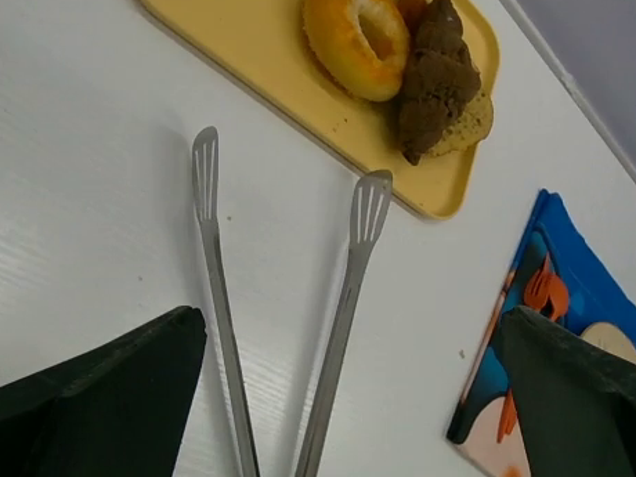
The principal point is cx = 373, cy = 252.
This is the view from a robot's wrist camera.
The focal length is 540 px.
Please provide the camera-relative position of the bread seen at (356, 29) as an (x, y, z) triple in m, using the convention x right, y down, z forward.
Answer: [-0.012, -0.154, 0.373]
